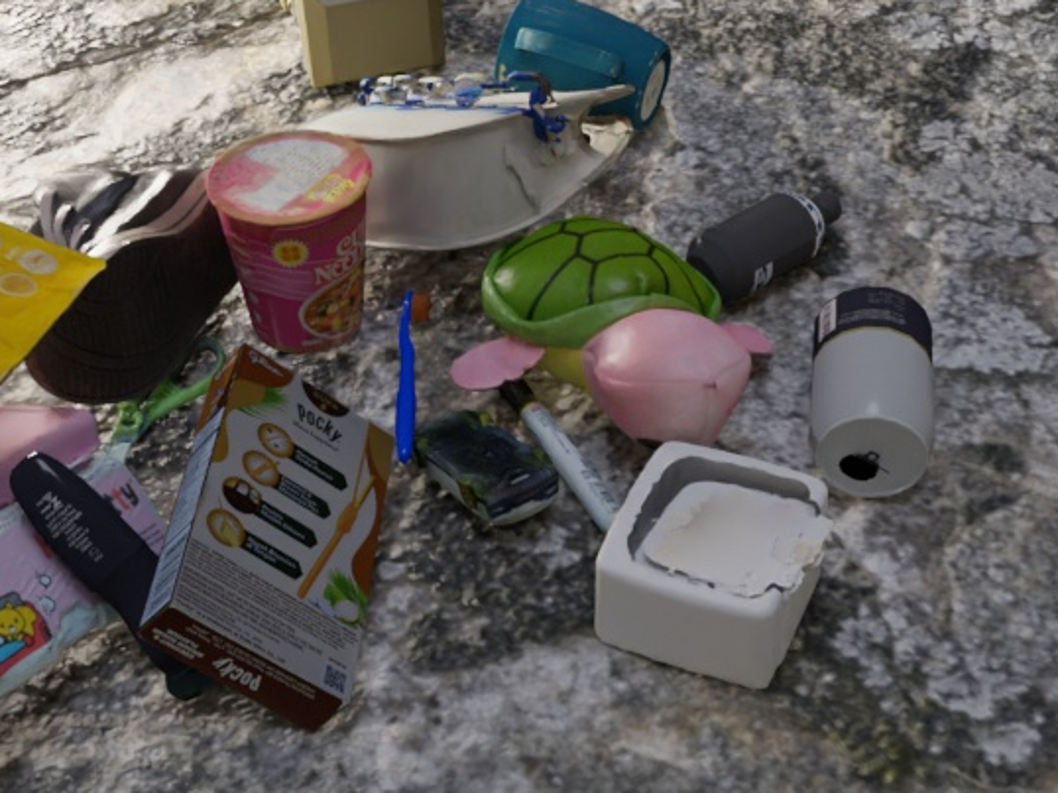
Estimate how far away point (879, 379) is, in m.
0.938
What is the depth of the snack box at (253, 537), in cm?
90.8
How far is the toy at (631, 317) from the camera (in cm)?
102.2
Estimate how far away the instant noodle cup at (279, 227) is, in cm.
107.5
